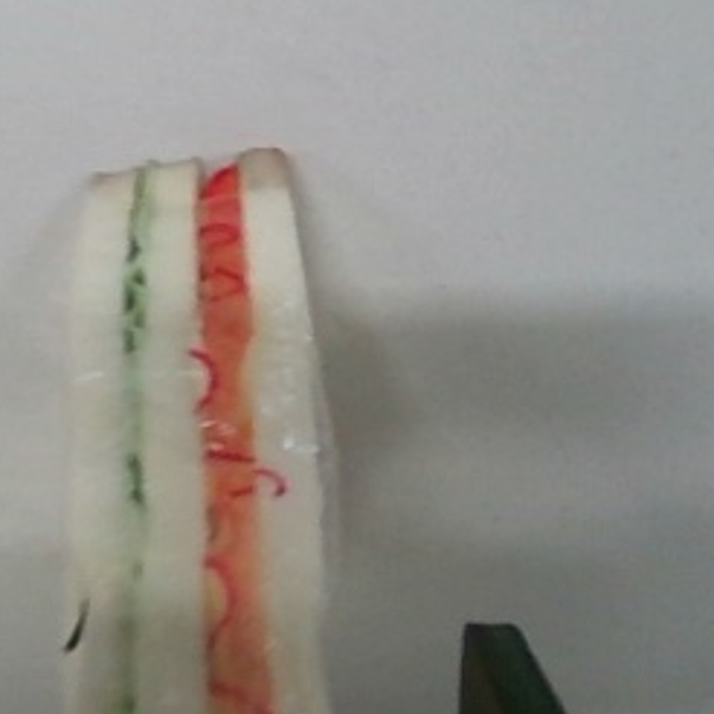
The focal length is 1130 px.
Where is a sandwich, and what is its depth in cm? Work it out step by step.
Position in the image: (195, 526)
Endpoints: (66, 551), (322, 545)
Span in pixels = √((322 - 66)² + (551 - 545)²) = 256 px
Real span ≈ 4.9 cm
Depth = focal length × real span / span in pixels = 1130 × 4.9 / 256 = 21.6 cm
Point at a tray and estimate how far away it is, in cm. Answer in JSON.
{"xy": [680, 91], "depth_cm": 26.3}
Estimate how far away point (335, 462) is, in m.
0.276
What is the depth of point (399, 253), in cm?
27.0
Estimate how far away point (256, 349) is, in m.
0.229
